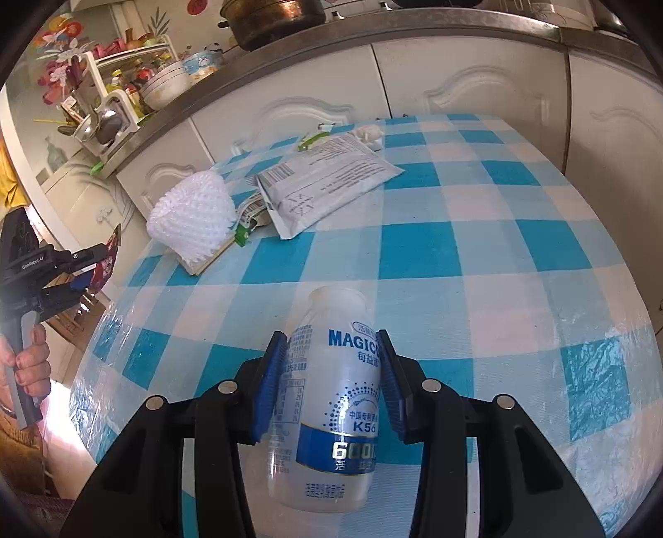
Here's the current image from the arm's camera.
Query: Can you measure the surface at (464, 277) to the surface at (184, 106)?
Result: around 59.5 cm
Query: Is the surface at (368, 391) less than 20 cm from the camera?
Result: yes
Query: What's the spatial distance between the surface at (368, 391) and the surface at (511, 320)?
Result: around 9.7 cm
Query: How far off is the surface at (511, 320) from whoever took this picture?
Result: around 12.0 cm
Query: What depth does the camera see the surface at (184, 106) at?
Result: around 39.0 cm
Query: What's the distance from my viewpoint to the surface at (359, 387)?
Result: around 8.5 cm
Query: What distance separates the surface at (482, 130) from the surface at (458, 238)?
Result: around 25.9 cm
